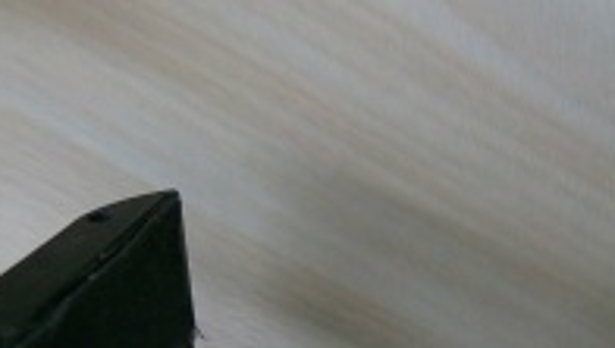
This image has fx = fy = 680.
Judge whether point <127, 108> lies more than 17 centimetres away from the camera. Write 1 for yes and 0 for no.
0
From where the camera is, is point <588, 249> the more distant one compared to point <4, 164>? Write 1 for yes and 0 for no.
0
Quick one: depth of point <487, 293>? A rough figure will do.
12 centimetres
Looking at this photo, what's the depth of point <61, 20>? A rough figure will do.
13 centimetres
